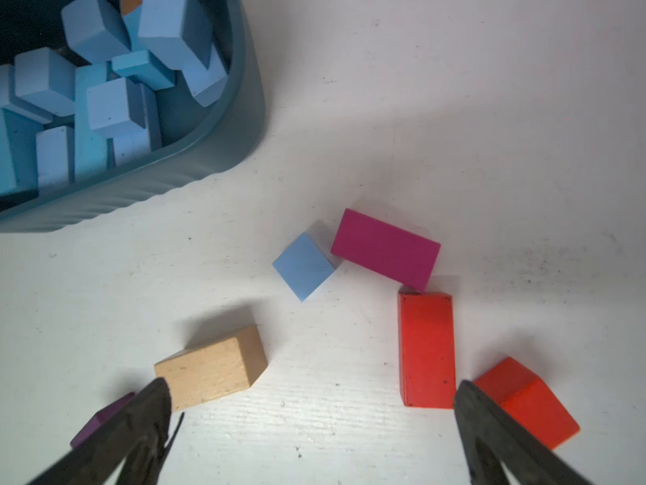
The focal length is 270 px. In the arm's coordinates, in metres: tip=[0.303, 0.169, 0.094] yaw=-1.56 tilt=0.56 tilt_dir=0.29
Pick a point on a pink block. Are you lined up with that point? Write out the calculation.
Pink block: at (385, 249)
Going straight down, the gripper lands at: (336, 332)
Gap right in the image ≈ 0.031 m
Gap up in the image ≈ 0.052 m
Image right, in the arm's axes = (cos(yaw), sin(yaw)) = (cos(-1.56), sin(-1.56)) = (0.011, -1.000)
Image up, in the arm's axes = (-sin(yaw), cos(yaw)) = (1.000, 0.011)
Move = gap right · image right + gap up · image up = 0.031 · (0.011, -1.000) + 0.052 · (1.000, 0.011) = (0.052, -0.030) m
New position = tip + move = (0.303, 0.169) + (0.052, -0.030) = (0.355, 0.139) m
Distance to move = √(0.052² + (-0.030)²) = 0.060 m
Lined up (within 0.02 m)? 0.060 ≥ 0.02, so no
